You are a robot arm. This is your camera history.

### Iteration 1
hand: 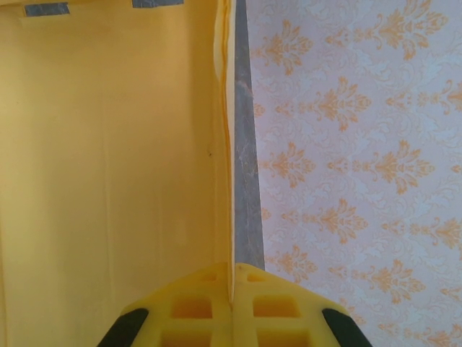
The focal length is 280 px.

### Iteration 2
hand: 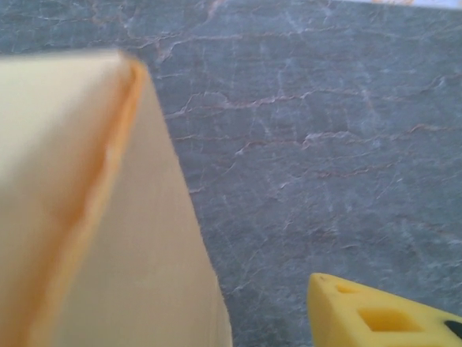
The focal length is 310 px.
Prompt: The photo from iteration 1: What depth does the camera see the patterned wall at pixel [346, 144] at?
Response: 32.9cm

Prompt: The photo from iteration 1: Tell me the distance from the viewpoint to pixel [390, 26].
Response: 28.1cm

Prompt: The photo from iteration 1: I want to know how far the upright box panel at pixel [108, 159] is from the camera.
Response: 16.3cm

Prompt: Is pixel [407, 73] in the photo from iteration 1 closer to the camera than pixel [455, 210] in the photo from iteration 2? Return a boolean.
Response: false

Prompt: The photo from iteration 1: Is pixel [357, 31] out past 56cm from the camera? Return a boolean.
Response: false

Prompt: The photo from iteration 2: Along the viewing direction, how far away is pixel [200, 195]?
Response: 20.7cm

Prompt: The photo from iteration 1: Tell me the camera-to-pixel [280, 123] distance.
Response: 35.7cm

